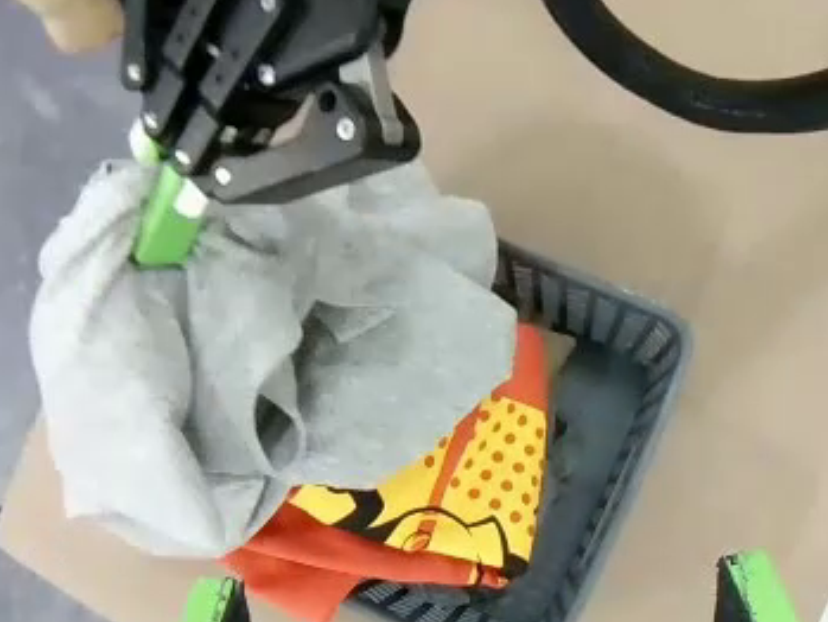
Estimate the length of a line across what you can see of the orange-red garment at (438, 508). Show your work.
Physical size ≈ 17.0 cm
Edges: (293, 614), (547, 431)
Size in pixels = √((547 - 293)² + (614 - 431)²) = 313 px
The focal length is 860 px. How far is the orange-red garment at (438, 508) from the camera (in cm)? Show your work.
Depth = focal length × physical size / size in pixels = 860 × 17.0 / 313 = 46.7 cm
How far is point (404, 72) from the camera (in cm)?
64.5
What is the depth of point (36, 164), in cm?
166.9
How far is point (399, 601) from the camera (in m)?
0.48
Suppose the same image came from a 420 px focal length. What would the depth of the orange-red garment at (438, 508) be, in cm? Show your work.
Depth = focal length × physical size / size in pixels = 420 × 17.0 / 313 = 22.8 cm
